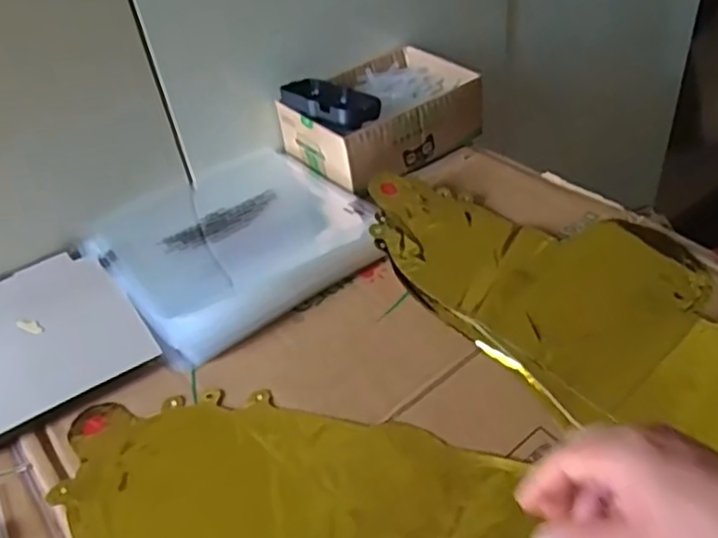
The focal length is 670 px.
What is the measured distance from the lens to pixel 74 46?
717 millimetres

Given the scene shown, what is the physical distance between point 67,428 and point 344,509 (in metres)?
0.223

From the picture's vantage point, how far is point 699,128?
1.435 metres

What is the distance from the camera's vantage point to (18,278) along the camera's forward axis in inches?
24.77

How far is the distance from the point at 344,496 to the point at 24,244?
42.1cm

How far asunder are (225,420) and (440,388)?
15.8cm

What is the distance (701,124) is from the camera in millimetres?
1432

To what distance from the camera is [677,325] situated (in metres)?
0.523

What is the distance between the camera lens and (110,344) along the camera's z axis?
1.823 ft

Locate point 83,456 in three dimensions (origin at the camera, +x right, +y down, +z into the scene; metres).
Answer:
(-0.195, 0.133, 0.486)

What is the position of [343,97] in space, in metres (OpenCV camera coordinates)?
(-0.016, -0.180, 0.710)

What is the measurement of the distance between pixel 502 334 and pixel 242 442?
0.211 m

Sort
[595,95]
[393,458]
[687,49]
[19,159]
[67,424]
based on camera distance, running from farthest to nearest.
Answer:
[595,95] > [687,49] > [19,159] > [67,424] > [393,458]

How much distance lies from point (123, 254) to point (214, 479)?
0.865 ft

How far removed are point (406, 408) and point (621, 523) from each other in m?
0.192

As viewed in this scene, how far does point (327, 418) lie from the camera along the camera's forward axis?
481 millimetres

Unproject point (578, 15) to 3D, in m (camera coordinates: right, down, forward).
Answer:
(0.453, -0.523, 1.367)

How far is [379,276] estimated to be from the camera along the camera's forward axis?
59.2 cm

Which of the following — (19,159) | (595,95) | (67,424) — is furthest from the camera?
(595,95)

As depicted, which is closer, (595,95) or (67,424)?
(67,424)

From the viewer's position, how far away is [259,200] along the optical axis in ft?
2.227

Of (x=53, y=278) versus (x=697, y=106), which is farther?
(x=697, y=106)
